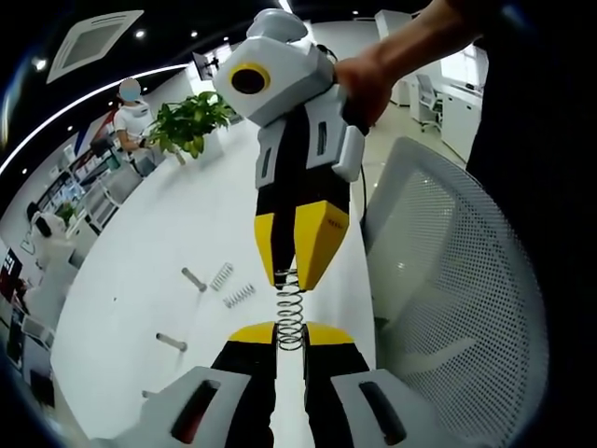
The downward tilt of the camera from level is 43 deg.
